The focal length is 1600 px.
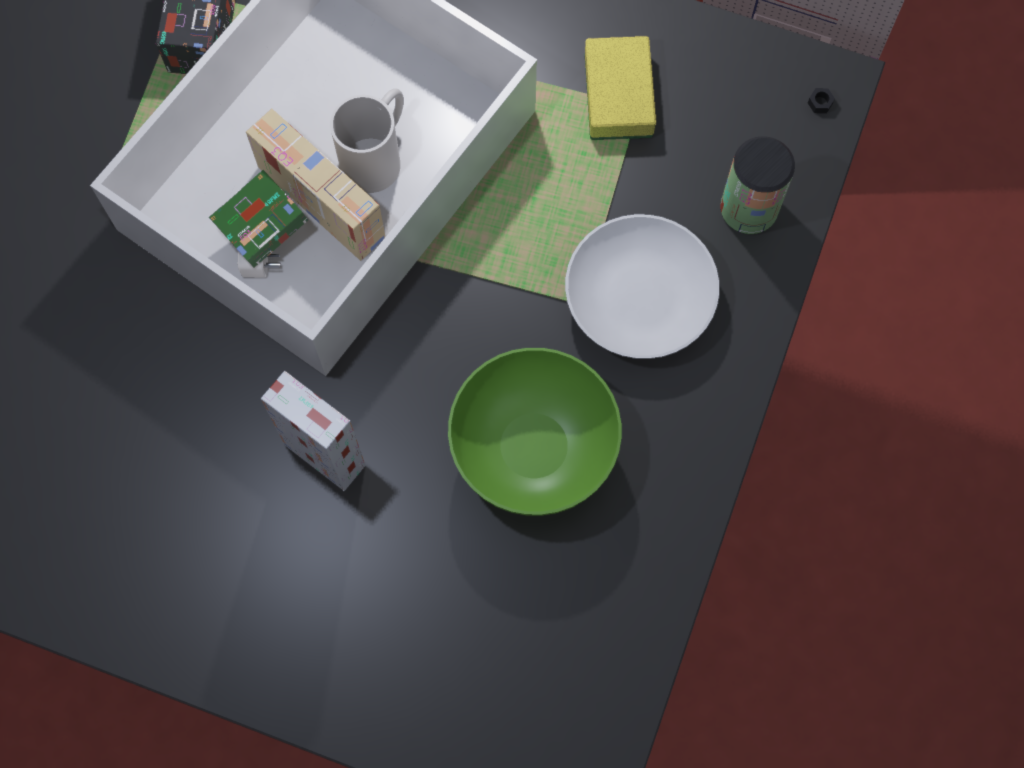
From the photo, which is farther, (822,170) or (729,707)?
(729,707)

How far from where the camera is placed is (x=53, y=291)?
1.80 m

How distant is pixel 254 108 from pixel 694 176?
1.696 feet

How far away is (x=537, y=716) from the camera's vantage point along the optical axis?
5.447ft

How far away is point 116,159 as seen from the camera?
171.8 cm

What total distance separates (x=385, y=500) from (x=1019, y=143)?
1648 mm

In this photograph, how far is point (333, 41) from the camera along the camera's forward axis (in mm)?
1893

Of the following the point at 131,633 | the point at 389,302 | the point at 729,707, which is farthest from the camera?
the point at 729,707

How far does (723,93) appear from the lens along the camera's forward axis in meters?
1.88

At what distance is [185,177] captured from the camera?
6.036ft

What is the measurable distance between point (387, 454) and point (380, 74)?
0.46 metres

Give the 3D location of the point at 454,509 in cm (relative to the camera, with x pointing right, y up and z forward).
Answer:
(-6.2, -13.5, 172.7)

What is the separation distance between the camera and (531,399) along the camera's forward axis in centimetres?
175.6

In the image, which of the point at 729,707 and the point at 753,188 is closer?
the point at 753,188

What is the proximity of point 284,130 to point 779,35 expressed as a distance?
60.0 centimetres

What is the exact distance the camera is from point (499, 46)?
176.5 cm

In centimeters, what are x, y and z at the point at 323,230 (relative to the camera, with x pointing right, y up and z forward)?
(-21.4, 17.4, 182.0)
